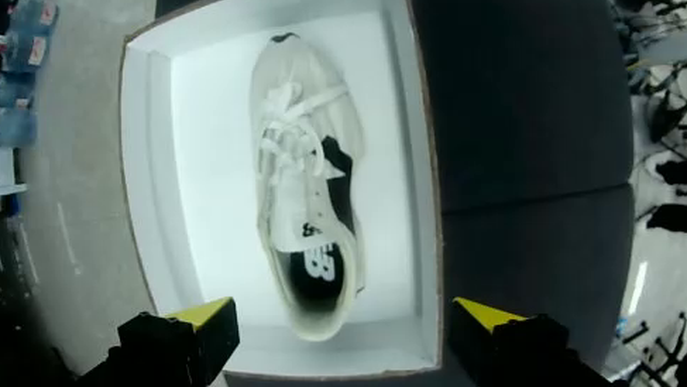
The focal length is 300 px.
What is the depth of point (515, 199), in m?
0.319
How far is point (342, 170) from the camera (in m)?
0.269
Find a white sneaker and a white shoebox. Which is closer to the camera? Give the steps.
White sneaker: pixel (309, 144), depth ≈ 24.3 cm
White shoebox: pixel (191, 62), depth ≈ 31.7 cm
Comparison: 24.3 < 31.7
Answer: white sneaker
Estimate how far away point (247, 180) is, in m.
0.331
